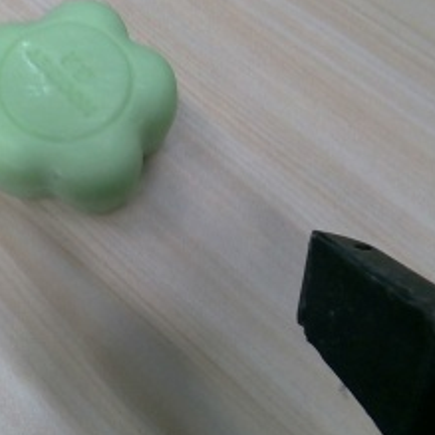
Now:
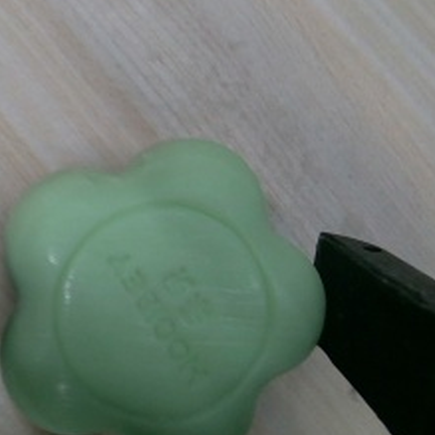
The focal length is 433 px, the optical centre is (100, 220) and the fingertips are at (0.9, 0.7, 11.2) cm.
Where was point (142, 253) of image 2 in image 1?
[47, 48]
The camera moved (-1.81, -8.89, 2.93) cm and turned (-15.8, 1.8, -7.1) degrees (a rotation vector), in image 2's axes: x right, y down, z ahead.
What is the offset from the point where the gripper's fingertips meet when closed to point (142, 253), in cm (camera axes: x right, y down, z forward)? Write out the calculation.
In image 1: (47, 48)
Lens distortion: small
Corrected for the turn = (47, 48) rotated by (15.8, -1.8, 7.1) degrees = (57, -120)
Disparity in y = -120 − 253 = -373 px
Pixels from centre = -120 − 220 = -340 px
Depth = (focal length × move down − pixels from centre × move ahead) / disparity = (433 × (-8.89) − (-340) × 2.93) / (-373) = (-3849.37 − (-996.2)) / (-373) = -2853.17 / (-373) = 7.6 cm
Right of the camera = (x − centre x) × depth / focal length = (142 − 100) × 7.6 / 433 = 0.7 cm
Down from the camera = (y − centre y) × depth / focal length = (253 − 220) × 7.6 / 433 = 0.6 cm
Offset = (right, down, depth) − fingertips = (0.7, 0.6, 7.6) − (0.9, 0.7, 11.2) = (-0.2, -0.1, -3.6) cm
Between the fingers? maybe
